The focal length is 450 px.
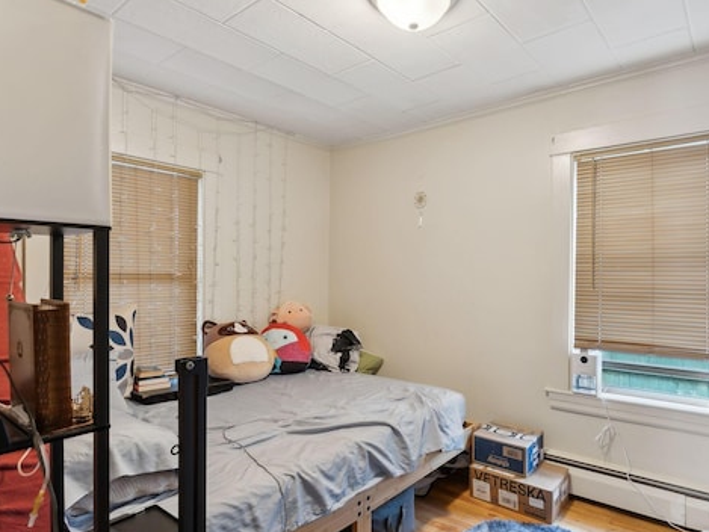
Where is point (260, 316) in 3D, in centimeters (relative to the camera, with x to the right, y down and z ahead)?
(-68, 38, 345)

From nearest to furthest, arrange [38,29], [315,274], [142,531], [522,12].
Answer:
[38,29] < [142,531] < [522,12] < [315,274]

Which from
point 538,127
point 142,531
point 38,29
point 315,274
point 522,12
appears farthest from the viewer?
point 315,274

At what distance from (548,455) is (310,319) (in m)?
1.92

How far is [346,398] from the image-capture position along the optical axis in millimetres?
2486

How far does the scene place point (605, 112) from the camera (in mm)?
2420

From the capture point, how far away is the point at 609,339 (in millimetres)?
2373

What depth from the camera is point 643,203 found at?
2.30 m

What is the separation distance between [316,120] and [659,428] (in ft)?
9.34

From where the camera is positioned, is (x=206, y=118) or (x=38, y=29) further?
(x=206, y=118)

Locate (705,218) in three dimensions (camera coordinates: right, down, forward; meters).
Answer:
(1.75, -0.24, 2.09)

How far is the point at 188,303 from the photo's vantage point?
10.1 ft

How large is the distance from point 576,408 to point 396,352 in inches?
53.5

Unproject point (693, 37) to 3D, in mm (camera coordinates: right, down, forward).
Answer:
(1554, -1049, 1966)

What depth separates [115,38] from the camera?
2.29 metres

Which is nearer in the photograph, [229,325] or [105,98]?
[105,98]

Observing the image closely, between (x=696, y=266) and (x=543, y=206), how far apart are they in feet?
2.82

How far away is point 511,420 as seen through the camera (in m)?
2.72

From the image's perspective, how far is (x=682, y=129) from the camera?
84.1 inches

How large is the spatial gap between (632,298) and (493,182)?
110cm

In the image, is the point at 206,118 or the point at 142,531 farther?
the point at 206,118

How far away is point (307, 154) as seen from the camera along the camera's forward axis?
12.4 ft

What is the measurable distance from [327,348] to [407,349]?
591 millimetres
